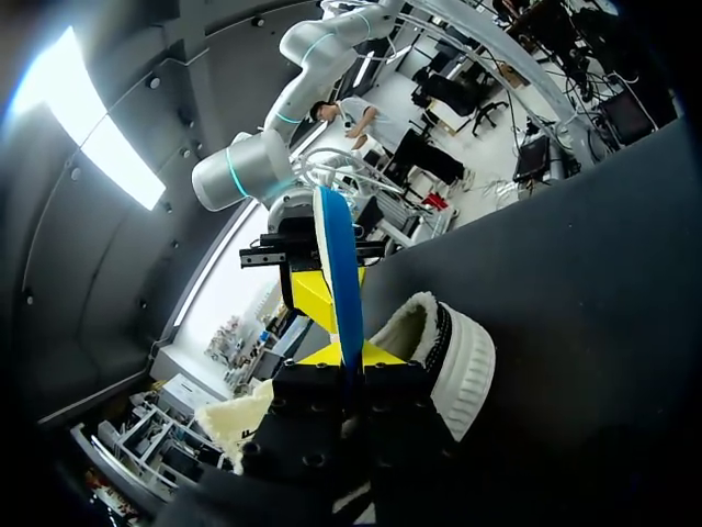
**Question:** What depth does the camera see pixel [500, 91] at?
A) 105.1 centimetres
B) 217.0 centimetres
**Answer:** B)

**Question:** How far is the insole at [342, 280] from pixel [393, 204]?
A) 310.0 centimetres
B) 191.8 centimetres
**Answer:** B)

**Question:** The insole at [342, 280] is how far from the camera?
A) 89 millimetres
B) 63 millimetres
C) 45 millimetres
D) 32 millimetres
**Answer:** A)

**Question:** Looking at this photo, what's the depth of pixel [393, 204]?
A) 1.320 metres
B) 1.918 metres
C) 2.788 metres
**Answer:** B)

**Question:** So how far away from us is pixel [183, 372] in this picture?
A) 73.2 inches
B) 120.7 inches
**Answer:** B)

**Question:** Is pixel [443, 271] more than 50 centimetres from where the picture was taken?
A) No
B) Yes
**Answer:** A)

